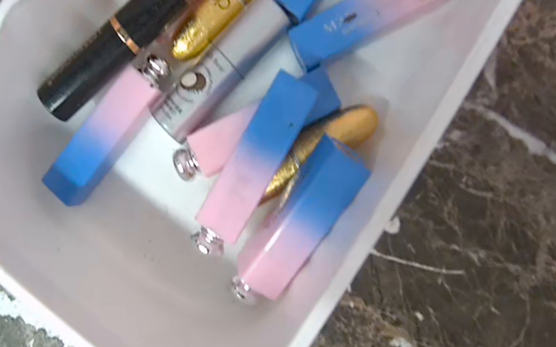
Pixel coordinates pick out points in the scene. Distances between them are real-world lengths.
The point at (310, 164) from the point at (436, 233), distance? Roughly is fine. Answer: 7 cm
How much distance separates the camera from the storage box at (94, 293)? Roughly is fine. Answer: 20 cm
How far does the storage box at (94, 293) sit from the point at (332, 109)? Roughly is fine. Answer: 13 cm
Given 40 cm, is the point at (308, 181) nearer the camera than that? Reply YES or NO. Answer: YES
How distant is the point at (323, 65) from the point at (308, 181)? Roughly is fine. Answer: 5 cm
